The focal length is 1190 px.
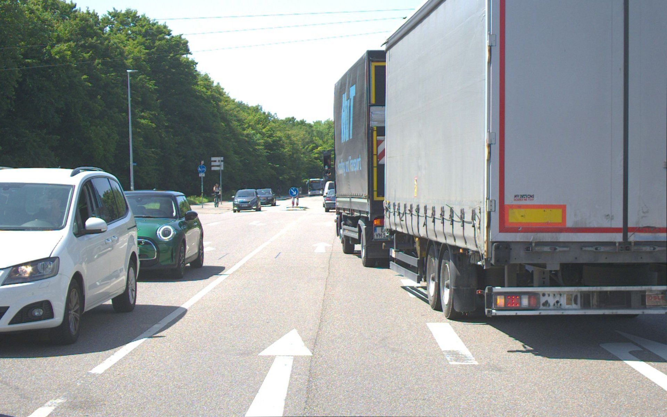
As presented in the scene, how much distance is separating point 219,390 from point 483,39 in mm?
4358

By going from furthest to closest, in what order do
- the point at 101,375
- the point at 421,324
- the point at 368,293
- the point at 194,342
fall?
the point at 368,293
the point at 421,324
the point at 194,342
the point at 101,375

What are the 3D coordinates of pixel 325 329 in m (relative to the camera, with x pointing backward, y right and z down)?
(-12.79, -0.06, 1.33)

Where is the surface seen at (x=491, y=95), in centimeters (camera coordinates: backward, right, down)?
(-1075, 144, -98)

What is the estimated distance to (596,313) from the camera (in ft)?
35.0

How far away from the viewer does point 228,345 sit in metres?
11.3

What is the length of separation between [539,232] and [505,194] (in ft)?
1.42

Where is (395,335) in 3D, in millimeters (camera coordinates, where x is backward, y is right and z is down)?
(-12220, 663, 1342)

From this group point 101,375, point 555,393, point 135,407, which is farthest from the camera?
point 101,375

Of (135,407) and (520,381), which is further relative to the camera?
(520,381)

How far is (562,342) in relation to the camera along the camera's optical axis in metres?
10.7

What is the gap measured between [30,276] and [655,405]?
5617 mm

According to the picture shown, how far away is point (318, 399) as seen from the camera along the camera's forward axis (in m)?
8.70

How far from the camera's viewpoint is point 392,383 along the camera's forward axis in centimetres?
930

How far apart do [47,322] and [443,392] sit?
3.80 meters

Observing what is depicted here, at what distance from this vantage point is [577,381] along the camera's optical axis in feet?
31.2

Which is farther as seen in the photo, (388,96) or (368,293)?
(388,96)

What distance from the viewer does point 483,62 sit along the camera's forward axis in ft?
36.3

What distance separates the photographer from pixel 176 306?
1503 cm

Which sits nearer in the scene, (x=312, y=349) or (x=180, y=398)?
(x=180, y=398)

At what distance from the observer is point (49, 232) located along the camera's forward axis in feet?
37.4

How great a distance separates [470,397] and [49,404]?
304 centimetres

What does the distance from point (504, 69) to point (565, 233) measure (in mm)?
1492
